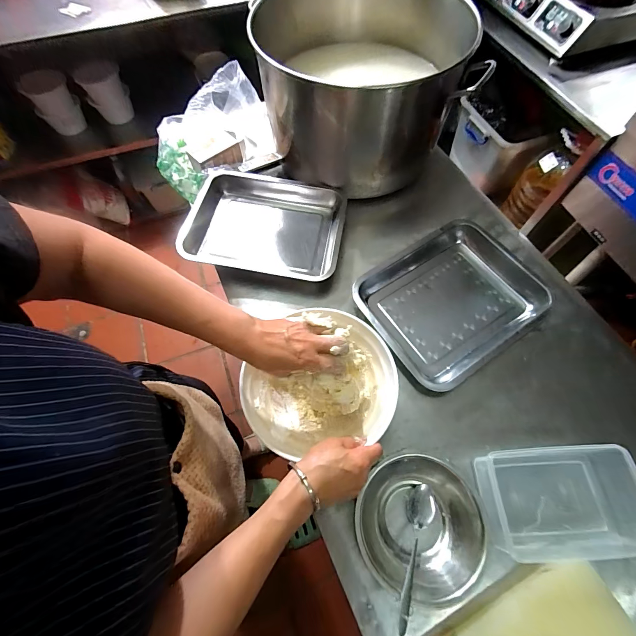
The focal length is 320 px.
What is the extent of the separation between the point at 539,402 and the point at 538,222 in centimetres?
109.9

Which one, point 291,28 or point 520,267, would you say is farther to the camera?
point 291,28

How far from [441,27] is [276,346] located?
2.532ft

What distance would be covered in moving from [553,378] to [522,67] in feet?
4.334

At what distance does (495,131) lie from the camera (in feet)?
4.861

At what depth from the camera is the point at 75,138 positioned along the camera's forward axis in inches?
54.06

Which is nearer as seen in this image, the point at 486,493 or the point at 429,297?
the point at 486,493

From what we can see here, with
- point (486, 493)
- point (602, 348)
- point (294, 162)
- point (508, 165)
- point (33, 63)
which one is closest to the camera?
point (486, 493)

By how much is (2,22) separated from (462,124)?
76.13 inches

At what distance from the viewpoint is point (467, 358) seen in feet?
1.813

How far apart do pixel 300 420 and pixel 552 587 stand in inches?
15.39

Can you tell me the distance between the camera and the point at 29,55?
4.006 ft

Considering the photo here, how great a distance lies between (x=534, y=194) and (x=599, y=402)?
3.999 ft

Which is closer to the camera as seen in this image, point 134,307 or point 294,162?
point 134,307

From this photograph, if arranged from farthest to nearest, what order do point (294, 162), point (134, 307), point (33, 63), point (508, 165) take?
1. point (508, 165)
2. point (33, 63)
3. point (294, 162)
4. point (134, 307)

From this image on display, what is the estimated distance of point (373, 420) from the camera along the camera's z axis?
1.456 feet

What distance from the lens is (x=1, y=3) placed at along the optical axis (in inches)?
46.58

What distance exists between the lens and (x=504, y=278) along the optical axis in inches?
23.90

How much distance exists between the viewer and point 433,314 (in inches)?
23.46

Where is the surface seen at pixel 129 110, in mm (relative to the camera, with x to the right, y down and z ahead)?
(-805, -886, 1380)

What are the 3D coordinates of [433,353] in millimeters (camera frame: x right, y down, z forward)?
(200, 62, 561)

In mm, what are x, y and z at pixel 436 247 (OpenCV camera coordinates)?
(230, -138, 630)

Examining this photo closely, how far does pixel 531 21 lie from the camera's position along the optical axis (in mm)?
1162
